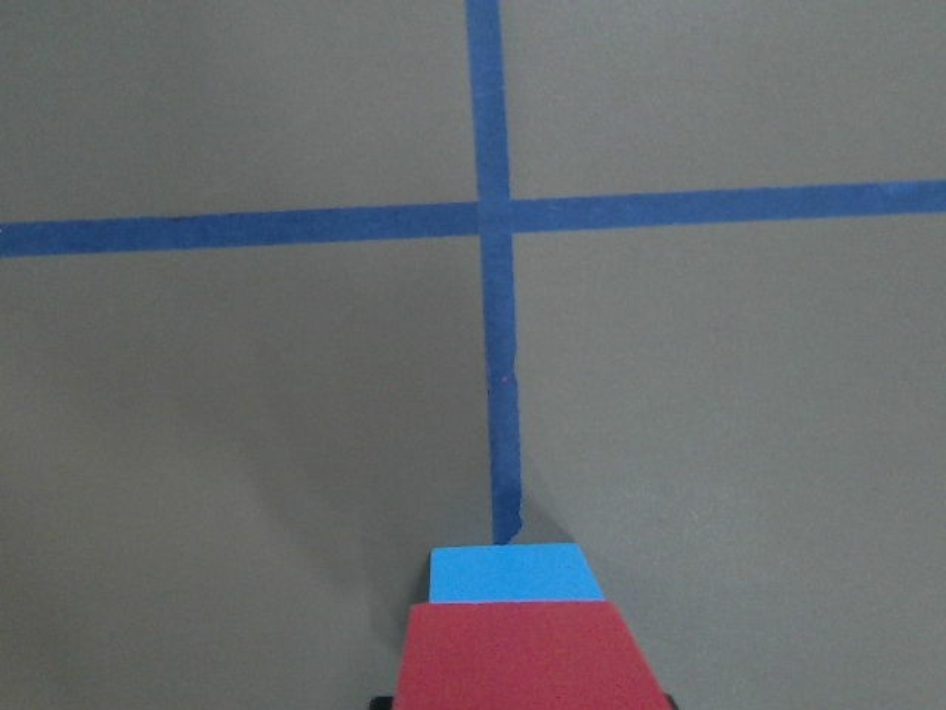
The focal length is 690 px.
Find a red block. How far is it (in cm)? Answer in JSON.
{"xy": [518, 654], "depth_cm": 14.4}
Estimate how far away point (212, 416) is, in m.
0.217
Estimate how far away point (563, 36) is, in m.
0.205
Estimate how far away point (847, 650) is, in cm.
23.7
